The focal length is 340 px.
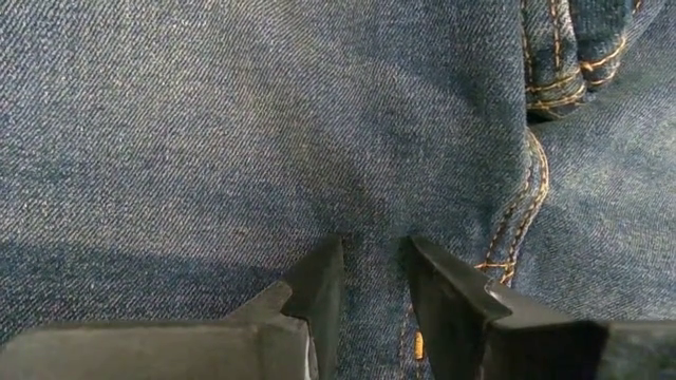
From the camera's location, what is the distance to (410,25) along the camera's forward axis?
99mm

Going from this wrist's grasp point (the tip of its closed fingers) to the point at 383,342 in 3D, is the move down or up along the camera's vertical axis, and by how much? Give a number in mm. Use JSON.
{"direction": "down", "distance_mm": 27}

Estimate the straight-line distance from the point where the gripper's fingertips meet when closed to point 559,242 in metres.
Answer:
0.07

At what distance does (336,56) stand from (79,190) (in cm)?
7.5

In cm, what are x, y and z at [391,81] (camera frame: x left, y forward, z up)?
(-1.5, 10.1, 3.3)

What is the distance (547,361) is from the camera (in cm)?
4.3

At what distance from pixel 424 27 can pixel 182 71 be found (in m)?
0.07

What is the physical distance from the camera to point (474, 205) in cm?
11.0

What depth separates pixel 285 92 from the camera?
94mm

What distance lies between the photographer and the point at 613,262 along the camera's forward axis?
0.399 feet

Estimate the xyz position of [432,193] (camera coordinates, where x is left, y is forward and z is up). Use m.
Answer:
(-0.029, 0.107, 0.000)

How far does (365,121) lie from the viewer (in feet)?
0.33

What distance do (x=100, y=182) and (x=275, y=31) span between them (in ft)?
0.19

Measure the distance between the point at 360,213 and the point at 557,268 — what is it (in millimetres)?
75

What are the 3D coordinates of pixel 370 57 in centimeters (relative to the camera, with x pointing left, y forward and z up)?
(-0.9, 10.0, 4.0)

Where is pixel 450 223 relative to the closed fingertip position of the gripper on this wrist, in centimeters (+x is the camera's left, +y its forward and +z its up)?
(-2.5, 0.1, 0.9)

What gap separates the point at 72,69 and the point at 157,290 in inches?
2.30

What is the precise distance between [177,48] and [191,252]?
53 millimetres

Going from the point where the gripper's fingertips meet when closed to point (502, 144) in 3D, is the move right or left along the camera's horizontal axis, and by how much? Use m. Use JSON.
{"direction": "right", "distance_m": 0.040}

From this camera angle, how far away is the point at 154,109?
3.39 inches

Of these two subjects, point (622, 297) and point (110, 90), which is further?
point (622, 297)

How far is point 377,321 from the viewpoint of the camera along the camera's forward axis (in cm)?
10.4

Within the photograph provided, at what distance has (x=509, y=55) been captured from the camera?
99mm
